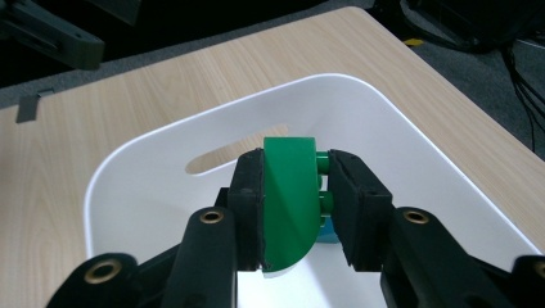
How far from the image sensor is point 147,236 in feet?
0.61

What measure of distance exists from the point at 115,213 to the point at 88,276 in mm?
109

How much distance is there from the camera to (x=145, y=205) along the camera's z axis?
0.19 meters

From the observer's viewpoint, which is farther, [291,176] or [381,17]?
[381,17]

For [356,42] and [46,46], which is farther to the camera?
[356,42]

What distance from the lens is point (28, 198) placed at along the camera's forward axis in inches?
11.51

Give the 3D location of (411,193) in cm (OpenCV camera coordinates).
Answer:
(9.4, 2.7, 18.7)

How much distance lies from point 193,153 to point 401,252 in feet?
0.49

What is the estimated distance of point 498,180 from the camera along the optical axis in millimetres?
312

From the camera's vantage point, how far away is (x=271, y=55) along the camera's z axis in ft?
1.38

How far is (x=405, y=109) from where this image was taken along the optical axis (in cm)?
36.6

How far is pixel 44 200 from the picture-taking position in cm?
29.1

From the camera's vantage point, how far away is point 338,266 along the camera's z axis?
25.7 centimetres

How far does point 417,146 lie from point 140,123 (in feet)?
1.02

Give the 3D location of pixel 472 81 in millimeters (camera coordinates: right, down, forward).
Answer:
(951, -343, 1315)

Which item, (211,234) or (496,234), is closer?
(211,234)

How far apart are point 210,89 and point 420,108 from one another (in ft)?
0.93
